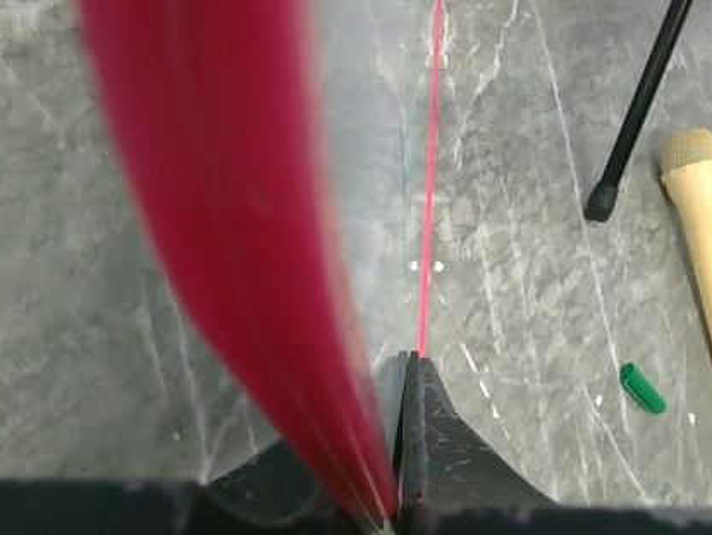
Operator: Is the surface at (21,523) in excess of 0.07 metres from the lens? True or false?
Robot: false
Operator: If you measured from the camera, would the surface at (592,126) or the surface at (346,487) be closer?
Robot: the surface at (346,487)
Operator: How big is the depth gap between the surface at (513,368) and the surface at (19,339)?
Robot: about 0.130 metres
Operator: Depth reading at the surface at (613,458)?
Robot: about 0.399 metres
